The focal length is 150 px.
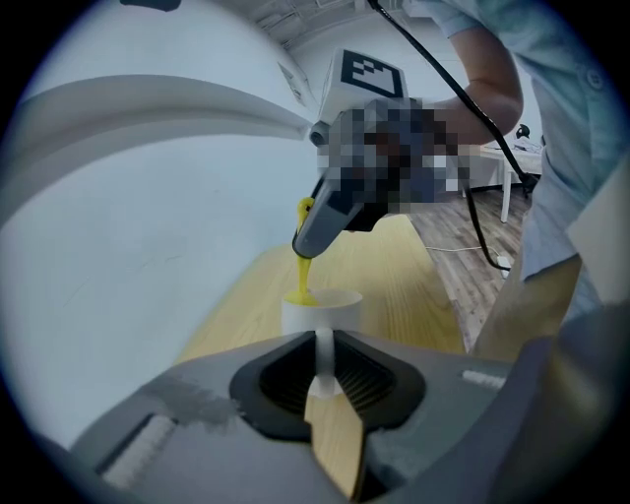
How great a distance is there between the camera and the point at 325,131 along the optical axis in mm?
119

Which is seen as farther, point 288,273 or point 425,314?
point 288,273

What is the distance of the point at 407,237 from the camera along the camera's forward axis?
338mm

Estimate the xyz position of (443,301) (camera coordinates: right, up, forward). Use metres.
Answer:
(0.187, -0.070, 0.175)

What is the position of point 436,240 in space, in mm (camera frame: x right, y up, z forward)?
(1344, 154, 1400)

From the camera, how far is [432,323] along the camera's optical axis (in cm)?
15.9

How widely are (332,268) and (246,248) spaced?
16.61 inches

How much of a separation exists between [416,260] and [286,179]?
984 mm

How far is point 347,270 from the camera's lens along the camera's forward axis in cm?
33.1

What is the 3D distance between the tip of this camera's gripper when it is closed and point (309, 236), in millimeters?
70

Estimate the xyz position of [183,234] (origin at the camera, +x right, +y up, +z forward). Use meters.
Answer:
(-0.418, 0.062, 0.376)

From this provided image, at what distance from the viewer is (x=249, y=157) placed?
0.669m

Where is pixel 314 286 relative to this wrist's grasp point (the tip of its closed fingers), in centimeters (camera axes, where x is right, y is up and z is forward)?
(-1.2, -1.9, 21.6)

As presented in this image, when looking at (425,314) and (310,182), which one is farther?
(310,182)

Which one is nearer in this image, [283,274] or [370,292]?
[370,292]

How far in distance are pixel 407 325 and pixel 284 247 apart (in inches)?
20.53

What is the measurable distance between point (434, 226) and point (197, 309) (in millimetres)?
2315

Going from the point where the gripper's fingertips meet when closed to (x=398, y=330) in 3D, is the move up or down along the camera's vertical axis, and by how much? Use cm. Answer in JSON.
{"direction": "down", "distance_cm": 5.1}

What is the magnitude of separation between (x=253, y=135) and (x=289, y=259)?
31.58 inches

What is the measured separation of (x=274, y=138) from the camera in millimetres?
887

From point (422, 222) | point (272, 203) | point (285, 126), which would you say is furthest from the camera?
point (422, 222)

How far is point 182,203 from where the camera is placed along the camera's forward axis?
14.82 inches

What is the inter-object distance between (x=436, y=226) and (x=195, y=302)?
233.0 centimetres

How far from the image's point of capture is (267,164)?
0.796m

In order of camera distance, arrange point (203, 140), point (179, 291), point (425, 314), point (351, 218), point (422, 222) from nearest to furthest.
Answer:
1. point (351, 218)
2. point (425, 314)
3. point (179, 291)
4. point (203, 140)
5. point (422, 222)

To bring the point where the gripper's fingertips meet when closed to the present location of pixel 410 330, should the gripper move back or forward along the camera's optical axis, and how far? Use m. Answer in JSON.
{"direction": "forward", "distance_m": 0.057}

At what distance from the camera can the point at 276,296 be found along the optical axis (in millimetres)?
349
